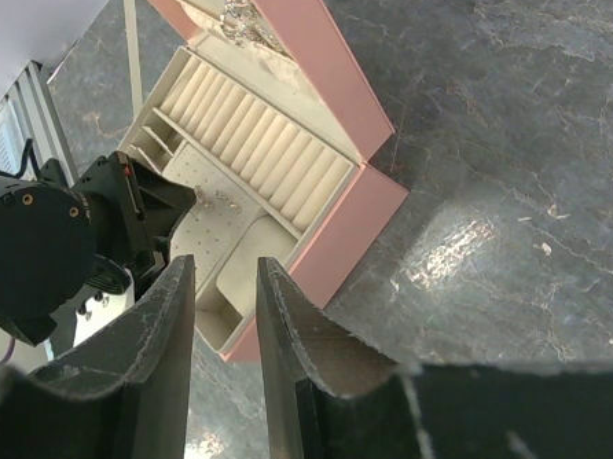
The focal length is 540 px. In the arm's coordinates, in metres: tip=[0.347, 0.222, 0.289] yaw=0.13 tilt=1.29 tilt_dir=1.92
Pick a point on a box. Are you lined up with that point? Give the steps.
Box: pixel (264, 117)
Where the gripper would land if it went straight down: (473, 337)
Gap right in the picture ≈ -0.115 m
Gap up in the picture ≈ 0.172 m
Picture right, in the arm's axes = (cos(yaw), sin(yaw)) = (cos(0.13), sin(0.13)) = (0.992, 0.130)
Picture up, in the arm's axes = (-sin(yaw), cos(yaw)) = (-0.130, 0.992)
Move = gap right × picture right + gap up × picture up = -0.115 × (0.992, 0.130) + 0.172 × (-0.130, 0.992) = (-0.136, 0.156) m
New position = tip + move = (0.347, 0.222) + (-0.136, 0.156) = (0.211, 0.378) m
Distance to move = √((-0.136)² + 0.156²) = 0.207 m
Lined up (within 0.02 m)? 0.207 ≥ 0.02, so no
